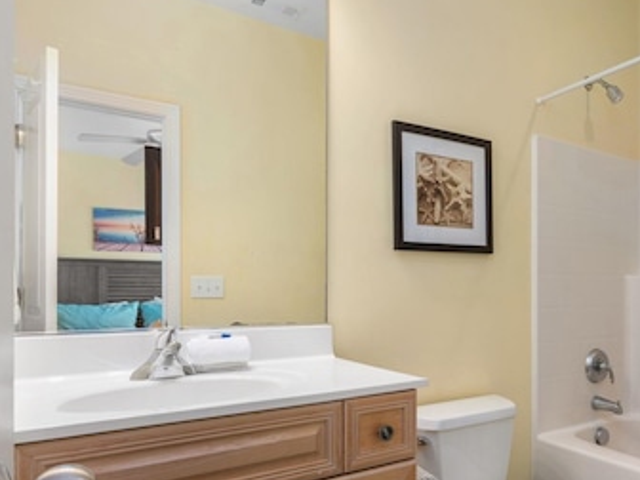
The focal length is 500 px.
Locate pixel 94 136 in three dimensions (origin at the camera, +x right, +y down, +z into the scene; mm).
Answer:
(-561, -260, 1528)

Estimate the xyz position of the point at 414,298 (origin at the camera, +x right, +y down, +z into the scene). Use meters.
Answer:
(0.35, 0.21, 1.78)

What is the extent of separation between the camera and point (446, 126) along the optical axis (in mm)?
1894

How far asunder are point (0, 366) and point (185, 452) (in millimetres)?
519

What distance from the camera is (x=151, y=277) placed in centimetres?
152

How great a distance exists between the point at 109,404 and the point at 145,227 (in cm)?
51

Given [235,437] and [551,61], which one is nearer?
[235,437]

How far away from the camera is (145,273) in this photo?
4.99 ft

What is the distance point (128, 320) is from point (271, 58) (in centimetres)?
89

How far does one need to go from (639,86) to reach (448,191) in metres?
1.35

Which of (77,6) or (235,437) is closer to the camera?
(235,437)

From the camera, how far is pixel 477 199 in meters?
1.90

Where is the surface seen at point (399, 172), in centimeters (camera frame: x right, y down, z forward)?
(29, -23, 178)

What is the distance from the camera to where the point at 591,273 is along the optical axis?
6.88 ft

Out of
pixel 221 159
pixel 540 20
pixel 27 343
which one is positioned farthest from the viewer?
pixel 540 20

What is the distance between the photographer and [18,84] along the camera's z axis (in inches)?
56.3

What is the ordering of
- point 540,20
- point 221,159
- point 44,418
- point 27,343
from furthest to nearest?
point 540,20
point 221,159
point 27,343
point 44,418

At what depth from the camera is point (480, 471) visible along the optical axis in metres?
1.53

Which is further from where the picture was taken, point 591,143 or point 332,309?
point 591,143

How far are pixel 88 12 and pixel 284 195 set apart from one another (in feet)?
2.15

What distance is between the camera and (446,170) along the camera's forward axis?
1859mm

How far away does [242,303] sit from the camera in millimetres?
1581

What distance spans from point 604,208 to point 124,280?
1.98 m
